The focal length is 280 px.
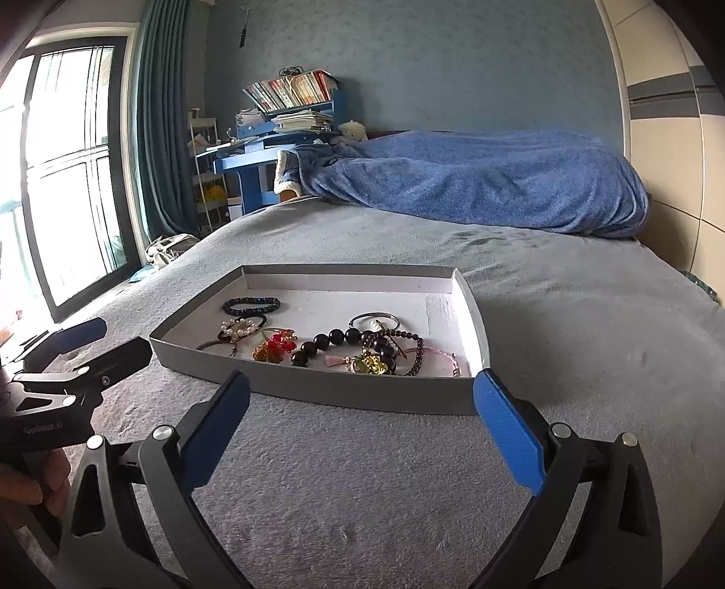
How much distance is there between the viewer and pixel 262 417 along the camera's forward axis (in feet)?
0.59

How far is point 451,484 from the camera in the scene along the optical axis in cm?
12.9

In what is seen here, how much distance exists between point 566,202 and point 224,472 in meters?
0.96

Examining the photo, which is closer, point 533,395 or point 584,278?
point 533,395

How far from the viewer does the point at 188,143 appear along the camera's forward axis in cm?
159.7

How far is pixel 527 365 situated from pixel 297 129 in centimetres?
132.8

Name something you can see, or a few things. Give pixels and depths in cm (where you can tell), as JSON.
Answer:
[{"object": "window", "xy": [59, 181]}, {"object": "shallow grey cardboard tray", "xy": [362, 399], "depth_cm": 18.0}, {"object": "pearl hair tie", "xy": [239, 327]}, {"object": "dark bead bracelet", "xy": [250, 305]}, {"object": "large black bead bracelet", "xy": [326, 343]}]

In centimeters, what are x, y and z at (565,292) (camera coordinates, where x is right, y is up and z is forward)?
(30.8, 0.7, 33.3)

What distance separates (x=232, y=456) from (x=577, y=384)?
277 millimetres

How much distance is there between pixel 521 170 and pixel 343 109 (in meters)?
1.22

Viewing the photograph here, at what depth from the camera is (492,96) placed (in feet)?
3.93

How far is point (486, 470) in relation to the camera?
0.435 feet

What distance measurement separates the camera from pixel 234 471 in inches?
5.46

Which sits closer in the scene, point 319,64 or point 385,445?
point 385,445

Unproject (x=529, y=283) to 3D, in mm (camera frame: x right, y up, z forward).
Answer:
(257, 20, 364)

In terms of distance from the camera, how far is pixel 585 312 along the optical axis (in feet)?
0.92

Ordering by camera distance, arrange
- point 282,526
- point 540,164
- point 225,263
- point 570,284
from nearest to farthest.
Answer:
point 282,526 < point 570,284 < point 225,263 < point 540,164

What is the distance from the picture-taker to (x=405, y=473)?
0.14 m
